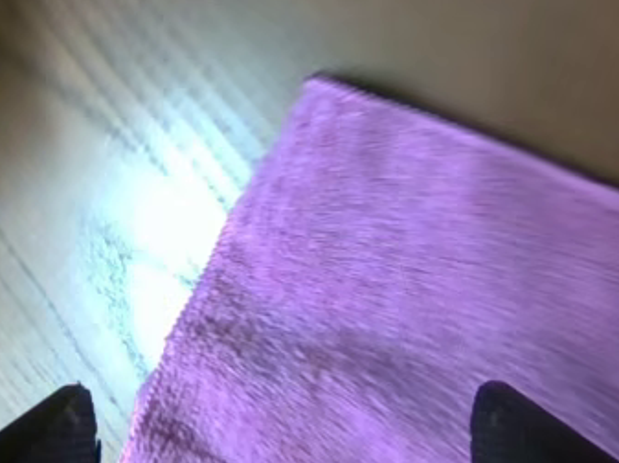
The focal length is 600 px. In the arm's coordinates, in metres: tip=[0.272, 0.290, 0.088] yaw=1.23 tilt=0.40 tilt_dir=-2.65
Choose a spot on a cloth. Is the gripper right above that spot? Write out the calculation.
Cloth: at (430, 267)
Spot straight below the gripper: (371, 270)
Error right in the picture ≈ 0.018 m
Error up in the picture ≈ 0.002 m
Picture right, in the arm's axes = (cos(yaw), sin(yaw)) = (cos(1.23), sin(1.23)) = (0.334, 0.942)
Picture up, in the arm's axes = (-sin(yaw), cos(yaw)) = (-0.942, 0.334)
Move = error right * picture right + error up * picture up = 0.018 * (0.334, 0.942) + 0.002 * (-0.942, 0.334) = (0.004, 0.018) m
Target = tip + move = (0.272, 0.290) + (0.004, 0.018) = (0.276, 0.308) m
Distance to move = sqrt(0.004^2 + 0.018^2) = 0.018 m
Lined up (within 0.02 m)? 0.018 < 0.02, so yes
